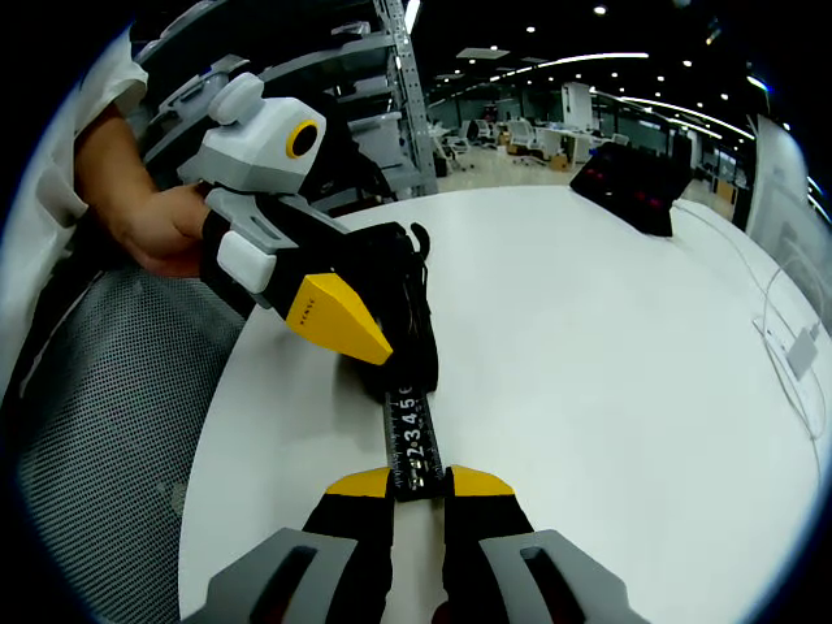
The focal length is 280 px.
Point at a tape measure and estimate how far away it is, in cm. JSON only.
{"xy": [414, 460], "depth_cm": 11.4}
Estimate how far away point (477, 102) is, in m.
3.752
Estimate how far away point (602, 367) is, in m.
0.155
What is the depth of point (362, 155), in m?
0.772
